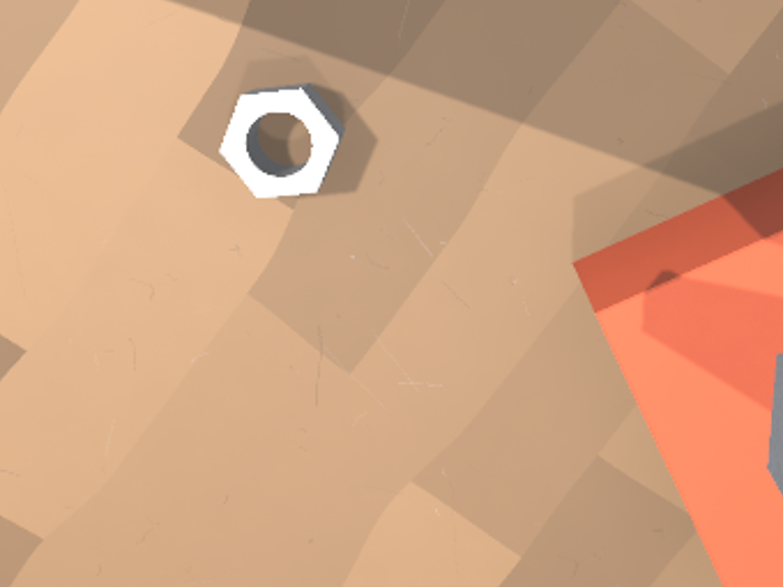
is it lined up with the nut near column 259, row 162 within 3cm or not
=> No
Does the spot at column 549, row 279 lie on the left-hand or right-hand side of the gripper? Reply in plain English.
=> To grasp the spot at column 549, row 279, the jaws have to slide right.
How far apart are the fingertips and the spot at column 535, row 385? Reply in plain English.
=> Distance from the claw tips to the spot at column 535, row 385 is estimated at 25.2cm.
